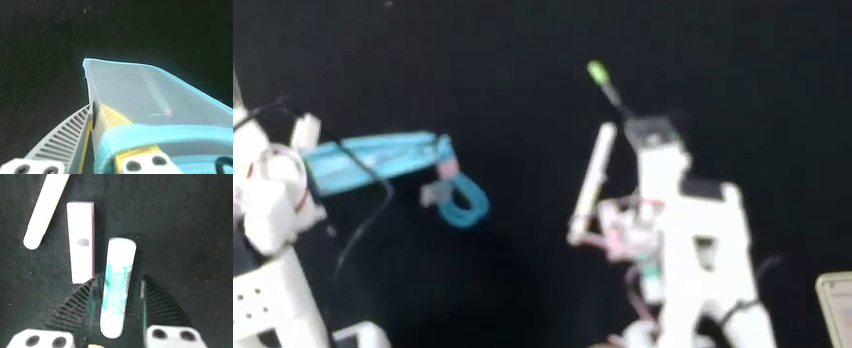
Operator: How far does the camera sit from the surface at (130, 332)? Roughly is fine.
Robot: Approx. 0.17 metres
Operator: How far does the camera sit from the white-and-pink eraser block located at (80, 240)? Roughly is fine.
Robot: Approx. 0.12 metres
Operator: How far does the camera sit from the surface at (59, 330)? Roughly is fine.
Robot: Approx. 0.08 metres
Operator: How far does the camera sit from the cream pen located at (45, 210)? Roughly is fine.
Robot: Approx. 0.12 metres
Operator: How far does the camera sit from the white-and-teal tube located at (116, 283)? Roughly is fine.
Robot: Approx. 0.13 metres
